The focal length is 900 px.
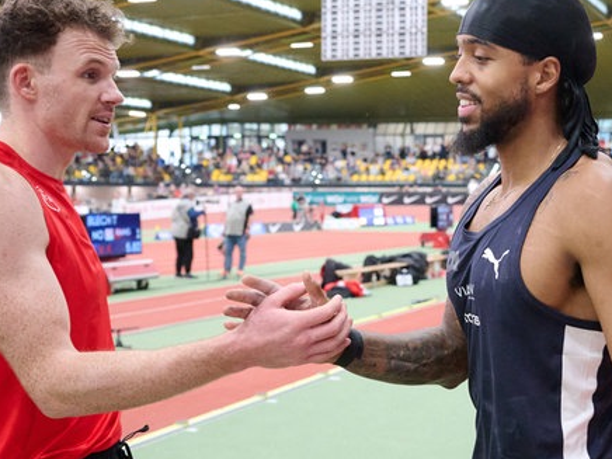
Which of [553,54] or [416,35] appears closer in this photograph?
[553,54]

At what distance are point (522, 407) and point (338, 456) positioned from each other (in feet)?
15.9

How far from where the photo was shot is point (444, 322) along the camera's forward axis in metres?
2.88

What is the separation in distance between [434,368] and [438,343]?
0.08 meters

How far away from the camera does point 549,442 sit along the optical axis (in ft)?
7.38

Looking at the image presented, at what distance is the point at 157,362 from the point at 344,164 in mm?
55153

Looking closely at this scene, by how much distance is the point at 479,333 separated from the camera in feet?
7.86

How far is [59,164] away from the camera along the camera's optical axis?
8.86 ft

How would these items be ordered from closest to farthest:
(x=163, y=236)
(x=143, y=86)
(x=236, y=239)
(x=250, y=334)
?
(x=250, y=334), (x=236, y=239), (x=163, y=236), (x=143, y=86)

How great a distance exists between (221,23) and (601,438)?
33.2m

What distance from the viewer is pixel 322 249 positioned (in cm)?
2707

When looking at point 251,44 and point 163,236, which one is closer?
point 163,236

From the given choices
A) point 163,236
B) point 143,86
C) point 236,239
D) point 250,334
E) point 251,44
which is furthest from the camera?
point 143,86

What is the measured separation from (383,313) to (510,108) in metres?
12.0

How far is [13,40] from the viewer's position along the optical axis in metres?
2.49

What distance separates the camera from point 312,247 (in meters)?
27.6

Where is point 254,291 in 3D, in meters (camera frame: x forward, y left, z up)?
(2.35, 0.13, -0.16)

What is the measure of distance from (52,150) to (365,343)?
1.10 m

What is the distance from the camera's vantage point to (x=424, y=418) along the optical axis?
315 inches

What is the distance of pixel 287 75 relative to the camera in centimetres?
4811

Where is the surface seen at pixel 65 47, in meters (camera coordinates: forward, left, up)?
(2.52, 0.67, 0.51)

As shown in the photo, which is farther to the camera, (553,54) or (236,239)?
(236,239)

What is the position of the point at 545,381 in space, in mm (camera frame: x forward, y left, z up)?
(2241, -594, -376)
